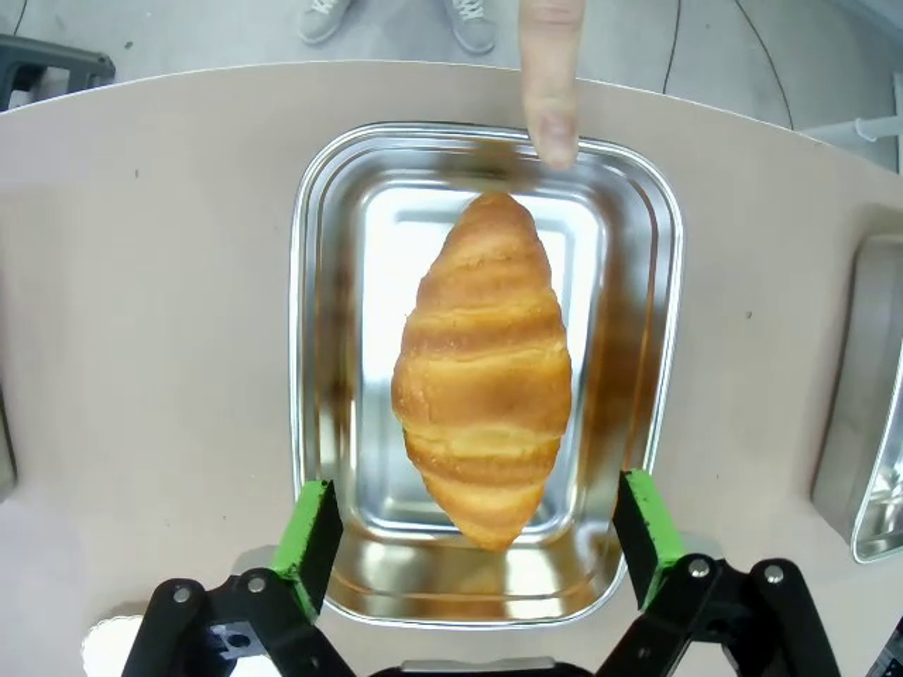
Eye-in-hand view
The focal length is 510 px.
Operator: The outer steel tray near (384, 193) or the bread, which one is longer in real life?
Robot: the outer steel tray
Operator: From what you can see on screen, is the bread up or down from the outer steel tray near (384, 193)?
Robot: down
